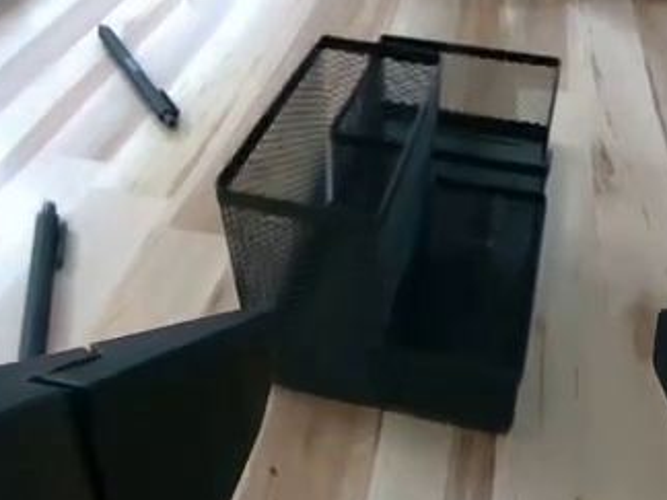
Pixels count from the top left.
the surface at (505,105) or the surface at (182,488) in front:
the surface at (182,488)
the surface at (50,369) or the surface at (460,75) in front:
the surface at (50,369)
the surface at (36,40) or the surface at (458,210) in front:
the surface at (458,210)
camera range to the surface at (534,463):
24.1 centimetres
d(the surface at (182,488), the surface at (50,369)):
2.2 centimetres
